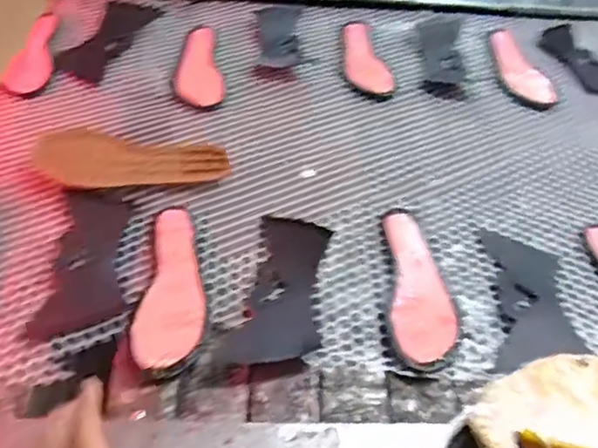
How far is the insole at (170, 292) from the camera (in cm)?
66.7
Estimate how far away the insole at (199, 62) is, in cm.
97.5
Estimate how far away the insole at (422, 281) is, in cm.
69.0
